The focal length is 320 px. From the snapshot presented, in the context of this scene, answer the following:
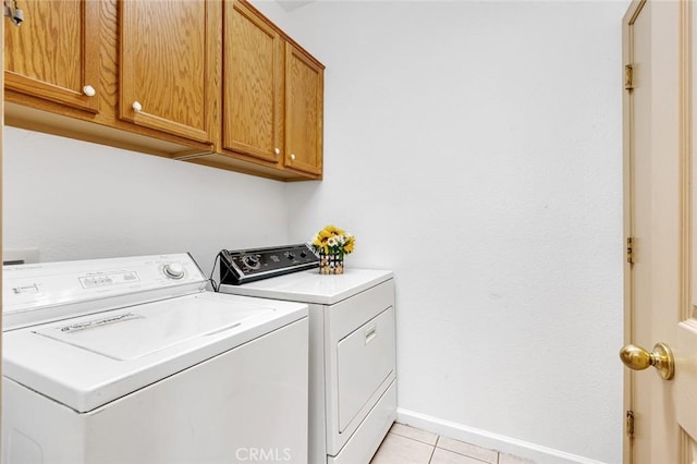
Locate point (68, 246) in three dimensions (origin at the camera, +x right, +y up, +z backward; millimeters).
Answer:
(-1068, -56, -1237)

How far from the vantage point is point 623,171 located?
1474mm

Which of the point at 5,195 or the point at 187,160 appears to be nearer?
the point at 5,195

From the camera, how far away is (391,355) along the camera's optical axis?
6.18ft

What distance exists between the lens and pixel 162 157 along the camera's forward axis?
156 centimetres

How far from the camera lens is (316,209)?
2254 millimetres

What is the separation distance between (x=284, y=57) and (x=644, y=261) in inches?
76.7

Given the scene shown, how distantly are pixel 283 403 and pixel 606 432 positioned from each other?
155 centimetres

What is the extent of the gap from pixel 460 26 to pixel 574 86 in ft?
2.27

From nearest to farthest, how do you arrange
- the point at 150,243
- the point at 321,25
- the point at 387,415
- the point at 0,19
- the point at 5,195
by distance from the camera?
the point at 0,19 < the point at 5,195 < the point at 150,243 < the point at 387,415 < the point at 321,25

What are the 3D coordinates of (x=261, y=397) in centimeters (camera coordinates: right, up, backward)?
(-25, -47, -93)

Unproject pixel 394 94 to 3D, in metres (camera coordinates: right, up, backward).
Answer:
(0.28, 0.84, -1.99)

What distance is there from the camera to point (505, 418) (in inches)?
67.3

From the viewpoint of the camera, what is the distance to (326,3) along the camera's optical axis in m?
2.21

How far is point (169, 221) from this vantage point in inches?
62.5

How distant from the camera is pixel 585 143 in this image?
1.55 metres

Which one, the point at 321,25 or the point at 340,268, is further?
the point at 321,25

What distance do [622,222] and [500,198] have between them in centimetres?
52

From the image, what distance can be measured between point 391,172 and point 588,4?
3.98 feet

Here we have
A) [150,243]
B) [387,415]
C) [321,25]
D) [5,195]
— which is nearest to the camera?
[5,195]

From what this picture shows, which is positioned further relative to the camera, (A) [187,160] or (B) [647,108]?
(A) [187,160]

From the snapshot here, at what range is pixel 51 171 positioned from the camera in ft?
3.91

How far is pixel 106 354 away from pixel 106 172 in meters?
0.95
